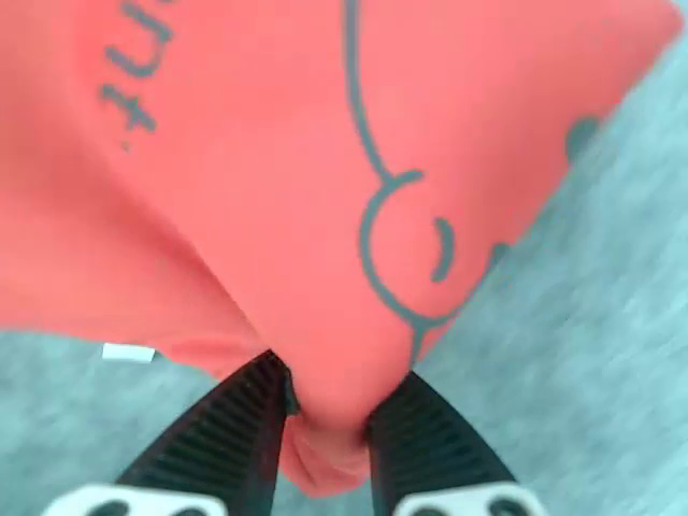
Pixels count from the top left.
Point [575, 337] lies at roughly 17 cm from the camera.
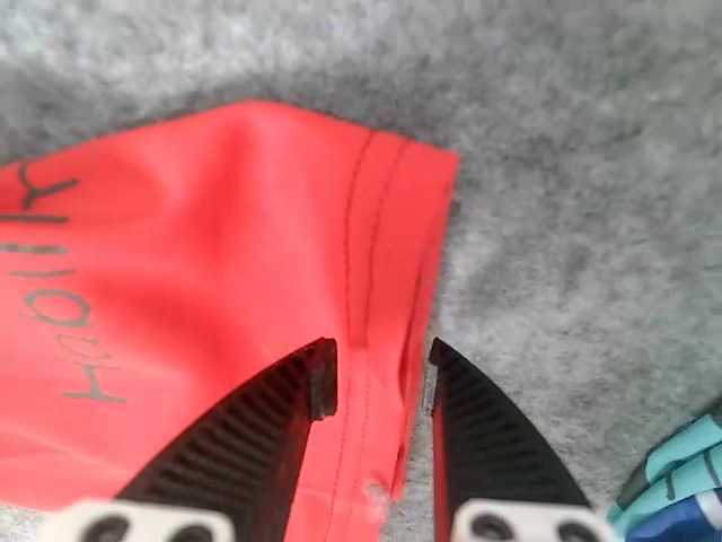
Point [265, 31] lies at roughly 10 cm from the camera.
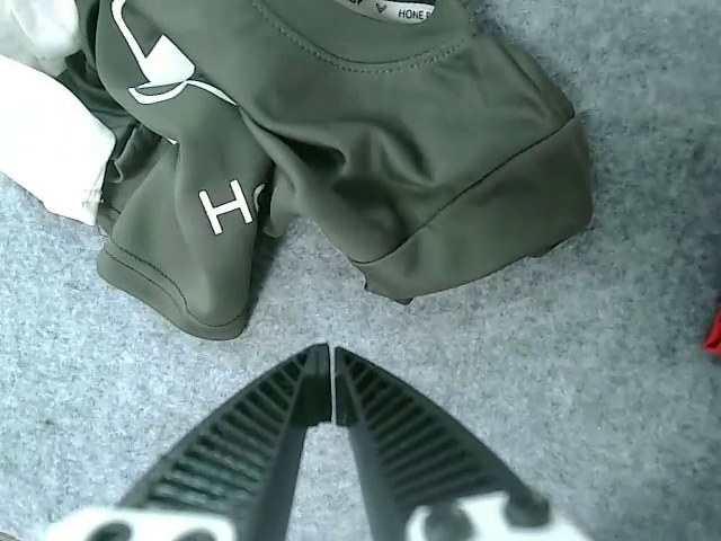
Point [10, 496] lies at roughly 30 cm from the camera.
